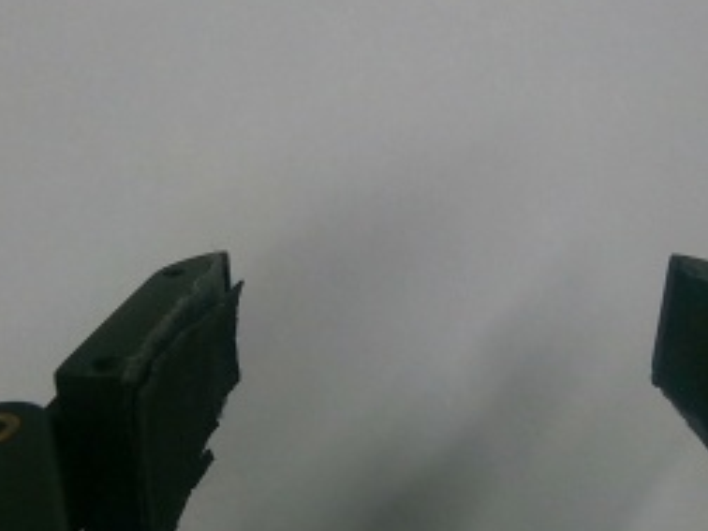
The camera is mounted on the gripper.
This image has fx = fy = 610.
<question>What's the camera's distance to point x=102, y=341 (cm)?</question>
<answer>7.5</answer>
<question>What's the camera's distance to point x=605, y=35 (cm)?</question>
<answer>20.4</answer>
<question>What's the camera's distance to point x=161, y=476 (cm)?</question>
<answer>7.4</answer>
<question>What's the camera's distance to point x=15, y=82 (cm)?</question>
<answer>19.4</answer>
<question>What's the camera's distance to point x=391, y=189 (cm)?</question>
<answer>17.4</answer>
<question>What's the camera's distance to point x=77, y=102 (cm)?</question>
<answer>19.0</answer>
